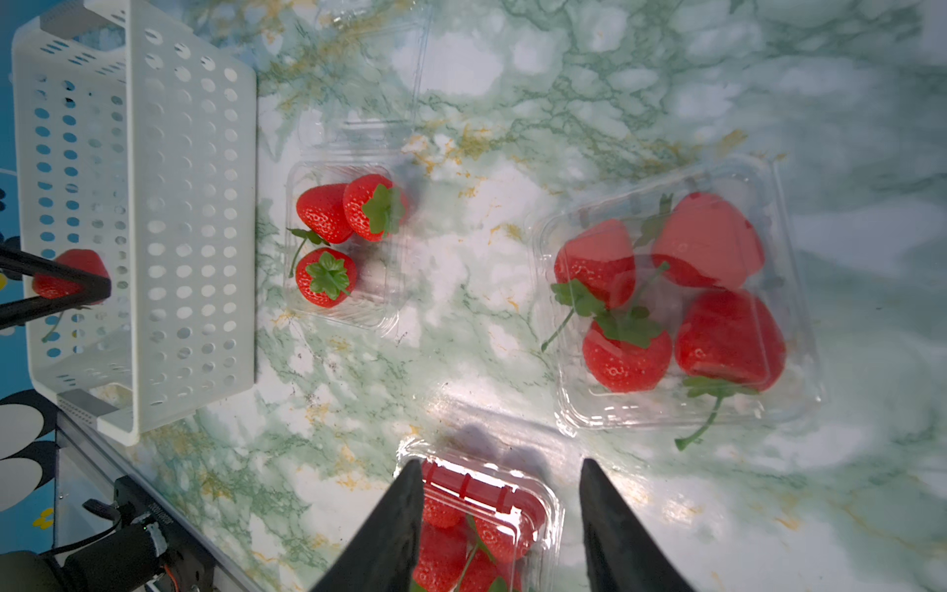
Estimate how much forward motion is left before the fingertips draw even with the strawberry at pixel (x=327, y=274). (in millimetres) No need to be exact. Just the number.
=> 144
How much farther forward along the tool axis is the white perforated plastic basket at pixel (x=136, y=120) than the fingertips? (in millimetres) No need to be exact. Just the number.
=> 165
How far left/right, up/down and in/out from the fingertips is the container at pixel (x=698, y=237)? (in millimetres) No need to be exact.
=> right 84, up 45, forward 69
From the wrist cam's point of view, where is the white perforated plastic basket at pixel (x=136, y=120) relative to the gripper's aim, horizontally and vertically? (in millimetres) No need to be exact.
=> left 226, up 84
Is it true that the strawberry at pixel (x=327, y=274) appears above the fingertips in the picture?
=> yes
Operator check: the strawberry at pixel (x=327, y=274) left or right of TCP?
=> left
